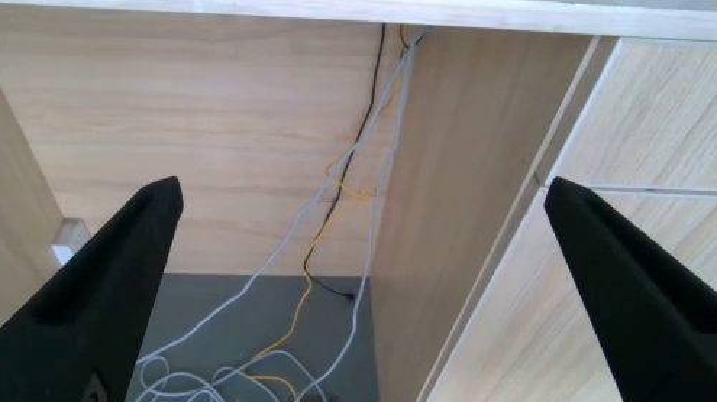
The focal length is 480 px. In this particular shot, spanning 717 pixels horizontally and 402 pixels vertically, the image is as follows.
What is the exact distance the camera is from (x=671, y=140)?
1.128 ft

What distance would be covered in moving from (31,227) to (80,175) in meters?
0.142

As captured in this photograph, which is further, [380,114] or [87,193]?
[87,193]

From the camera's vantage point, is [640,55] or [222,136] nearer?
[640,55]

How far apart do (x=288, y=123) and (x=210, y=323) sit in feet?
1.826

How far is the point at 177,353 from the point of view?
43.87 inches

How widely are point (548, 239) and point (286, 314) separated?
0.884 meters

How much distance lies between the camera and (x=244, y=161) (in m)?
0.997

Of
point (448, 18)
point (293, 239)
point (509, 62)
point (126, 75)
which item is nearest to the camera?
point (448, 18)

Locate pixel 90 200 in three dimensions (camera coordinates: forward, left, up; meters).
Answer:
(1.058, 0.600, 0.001)

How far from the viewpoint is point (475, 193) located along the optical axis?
0.500 meters

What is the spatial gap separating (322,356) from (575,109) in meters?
0.939

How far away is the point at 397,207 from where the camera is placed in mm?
921

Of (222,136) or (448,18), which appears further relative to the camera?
(222,136)

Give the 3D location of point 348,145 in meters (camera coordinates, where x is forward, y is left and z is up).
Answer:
(0.973, 0.019, 0.110)

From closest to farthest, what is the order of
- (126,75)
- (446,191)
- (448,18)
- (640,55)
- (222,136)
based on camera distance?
(448,18), (640,55), (446,191), (126,75), (222,136)

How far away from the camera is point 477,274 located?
486 millimetres

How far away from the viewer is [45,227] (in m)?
1.001

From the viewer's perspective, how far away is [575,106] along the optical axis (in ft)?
1.074

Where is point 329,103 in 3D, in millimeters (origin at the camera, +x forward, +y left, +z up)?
(904, 52, 180)

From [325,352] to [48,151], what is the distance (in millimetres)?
744

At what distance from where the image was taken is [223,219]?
3.669 ft

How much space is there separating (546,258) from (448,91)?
269 millimetres
